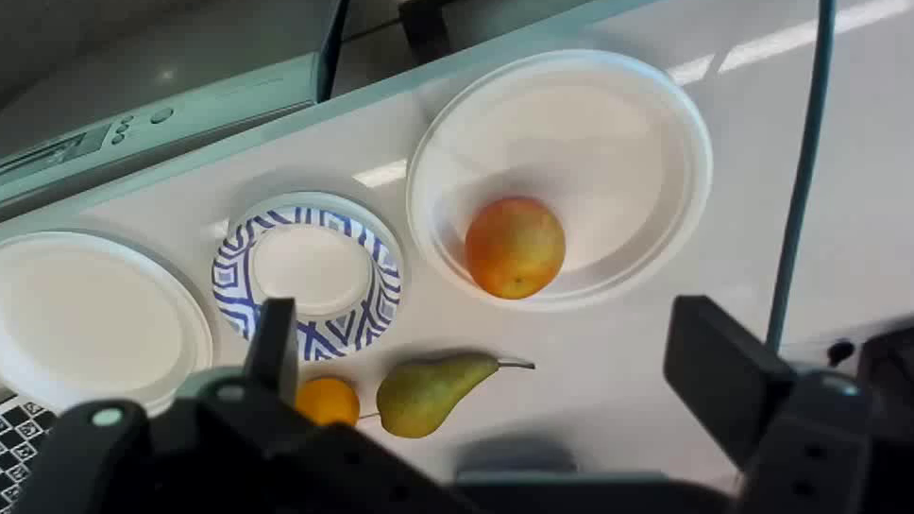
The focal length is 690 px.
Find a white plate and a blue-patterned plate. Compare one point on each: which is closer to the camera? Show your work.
White plate: at (597, 152), depth ~ 51.4 cm
Blue-patterned plate: at (313, 269), depth ~ 58.7 cm
Comparison: 51.4 < 58.7
Closer to the camera: white plate
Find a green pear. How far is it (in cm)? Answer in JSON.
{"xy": [431, 393], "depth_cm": 60.8}
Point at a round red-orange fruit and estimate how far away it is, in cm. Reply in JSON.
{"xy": [515, 248], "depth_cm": 50.1}
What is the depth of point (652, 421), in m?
0.68
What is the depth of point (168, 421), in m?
0.12
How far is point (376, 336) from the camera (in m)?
0.59
